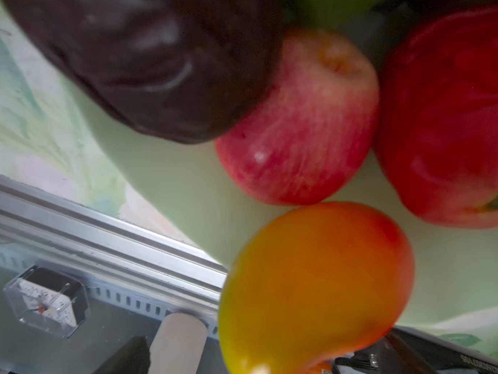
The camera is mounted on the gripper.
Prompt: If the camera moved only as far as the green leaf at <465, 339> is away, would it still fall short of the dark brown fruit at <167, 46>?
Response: No

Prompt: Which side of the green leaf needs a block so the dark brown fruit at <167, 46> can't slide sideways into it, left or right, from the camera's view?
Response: Left

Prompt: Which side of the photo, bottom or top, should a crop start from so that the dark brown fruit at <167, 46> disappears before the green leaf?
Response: Top

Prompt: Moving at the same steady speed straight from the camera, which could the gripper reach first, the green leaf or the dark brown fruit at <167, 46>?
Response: The dark brown fruit

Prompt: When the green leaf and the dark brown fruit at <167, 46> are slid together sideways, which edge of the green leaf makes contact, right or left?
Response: Left

